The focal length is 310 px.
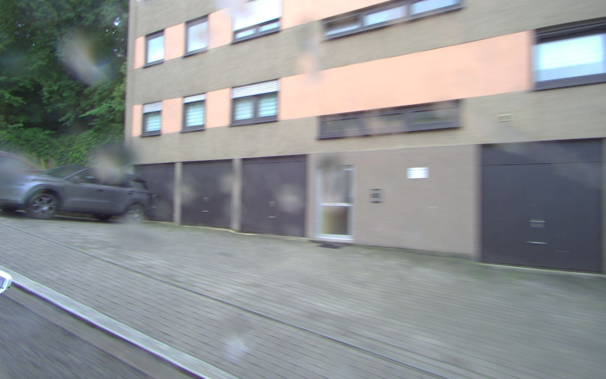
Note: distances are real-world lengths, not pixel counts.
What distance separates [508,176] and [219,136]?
8.37 meters

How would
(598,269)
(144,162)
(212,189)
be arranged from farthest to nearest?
(144,162), (212,189), (598,269)

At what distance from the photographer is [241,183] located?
10088 millimetres

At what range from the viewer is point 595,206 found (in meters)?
6.19

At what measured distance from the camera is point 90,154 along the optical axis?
1645 cm

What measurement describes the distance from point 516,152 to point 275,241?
6163 mm

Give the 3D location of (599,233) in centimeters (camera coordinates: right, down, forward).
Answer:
(580, 67, 612)

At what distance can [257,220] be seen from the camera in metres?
9.81

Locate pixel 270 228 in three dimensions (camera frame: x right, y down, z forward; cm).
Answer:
(-106, 91, 957)

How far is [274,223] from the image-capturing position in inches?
373

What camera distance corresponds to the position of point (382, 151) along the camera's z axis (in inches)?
316

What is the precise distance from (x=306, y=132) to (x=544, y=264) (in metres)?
6.39

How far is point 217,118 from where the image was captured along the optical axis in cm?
1058

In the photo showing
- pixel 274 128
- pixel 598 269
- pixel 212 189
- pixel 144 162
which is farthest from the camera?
pixel 144 162

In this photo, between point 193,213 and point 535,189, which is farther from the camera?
point 193,213

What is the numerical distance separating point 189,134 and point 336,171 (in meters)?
5.81

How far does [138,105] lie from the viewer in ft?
41.0

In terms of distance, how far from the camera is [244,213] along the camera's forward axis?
393 inches

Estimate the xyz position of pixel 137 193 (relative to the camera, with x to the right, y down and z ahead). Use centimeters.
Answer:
(-565, -15, 1056)

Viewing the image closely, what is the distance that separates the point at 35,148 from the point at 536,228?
72.4 ft

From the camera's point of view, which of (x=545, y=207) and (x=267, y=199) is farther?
(x=267, y=199)

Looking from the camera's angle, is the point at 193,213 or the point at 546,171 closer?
the point at 546,171

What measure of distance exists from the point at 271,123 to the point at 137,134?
20.9 ft
